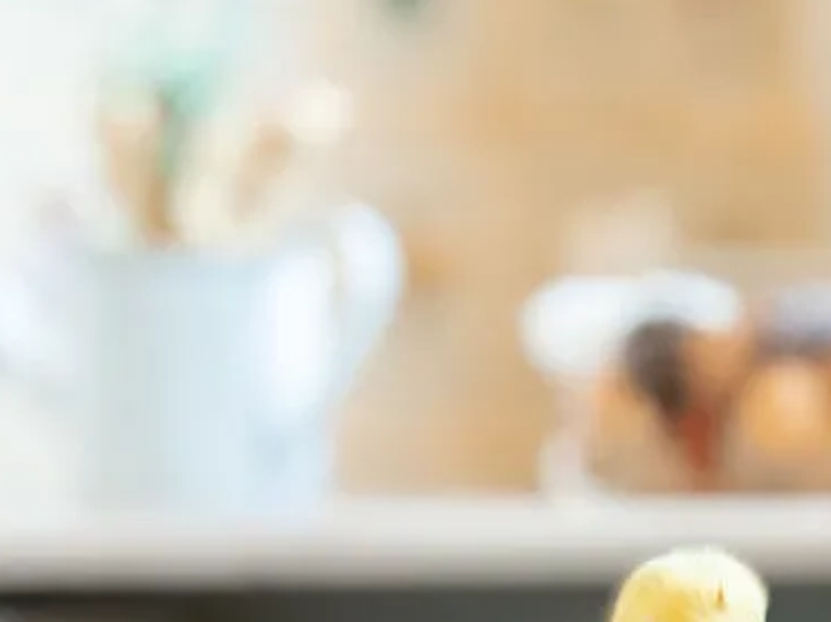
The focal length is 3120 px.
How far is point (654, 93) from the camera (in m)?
1.53
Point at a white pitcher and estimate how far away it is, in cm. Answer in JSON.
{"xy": [227, 362], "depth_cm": 122.8}
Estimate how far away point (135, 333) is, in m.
1.22
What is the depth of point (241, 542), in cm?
112.7
